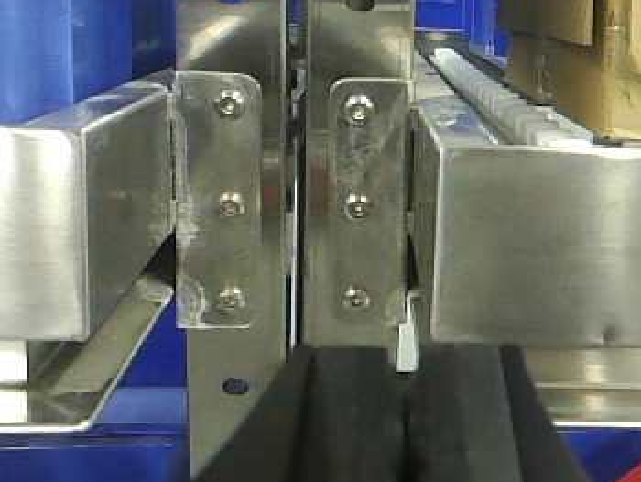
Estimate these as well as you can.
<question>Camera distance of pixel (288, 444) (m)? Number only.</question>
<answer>0.093</answer>
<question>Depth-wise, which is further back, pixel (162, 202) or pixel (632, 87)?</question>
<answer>pixel (162, 202)</answer>
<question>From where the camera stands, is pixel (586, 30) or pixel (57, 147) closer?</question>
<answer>pixel (57, 147)</answer>
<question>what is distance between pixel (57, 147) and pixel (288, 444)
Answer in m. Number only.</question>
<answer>0.206</answer>
